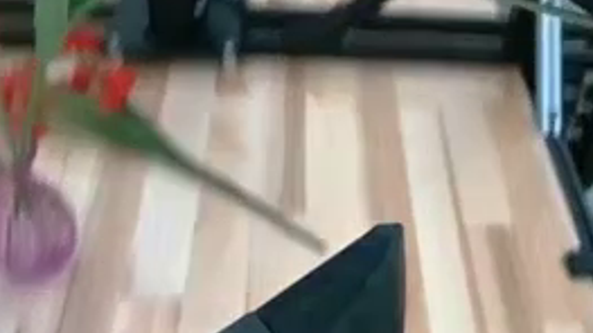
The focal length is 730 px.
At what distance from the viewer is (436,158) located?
0.67 metres

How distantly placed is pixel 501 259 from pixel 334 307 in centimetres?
53.8

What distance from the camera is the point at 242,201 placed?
627 mm

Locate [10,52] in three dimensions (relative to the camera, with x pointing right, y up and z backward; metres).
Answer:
(-0.264, 0.110, -0.768)

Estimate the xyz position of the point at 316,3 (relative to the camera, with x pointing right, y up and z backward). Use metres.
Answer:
(0.025, 0.186, -0.841)

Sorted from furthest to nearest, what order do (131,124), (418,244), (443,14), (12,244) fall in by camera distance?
1. (443,14)
2. (131,124)
3. (418,244)
4. (12,244)

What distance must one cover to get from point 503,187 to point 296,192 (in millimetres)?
185

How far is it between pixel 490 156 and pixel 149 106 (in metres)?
0.32

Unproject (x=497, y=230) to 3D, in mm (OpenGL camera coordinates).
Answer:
(170, -56, -608)

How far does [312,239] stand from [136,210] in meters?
0.14

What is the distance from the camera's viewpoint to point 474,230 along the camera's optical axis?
0.61 meters

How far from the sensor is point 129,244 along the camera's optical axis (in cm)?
60.2

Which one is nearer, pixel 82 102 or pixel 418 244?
pixel 418 244

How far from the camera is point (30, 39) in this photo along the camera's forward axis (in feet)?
2.54

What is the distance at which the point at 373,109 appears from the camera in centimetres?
72.4

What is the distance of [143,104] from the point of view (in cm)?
72.3

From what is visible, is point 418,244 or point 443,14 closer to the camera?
point 418,244

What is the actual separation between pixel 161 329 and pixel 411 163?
0.844ft

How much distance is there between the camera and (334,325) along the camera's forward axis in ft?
0.24

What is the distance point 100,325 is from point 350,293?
1.640 ft

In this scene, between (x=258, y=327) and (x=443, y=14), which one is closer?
(x=258, y=327)

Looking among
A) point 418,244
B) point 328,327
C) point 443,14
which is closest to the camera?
point 328,327

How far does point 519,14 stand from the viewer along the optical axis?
75.1cm
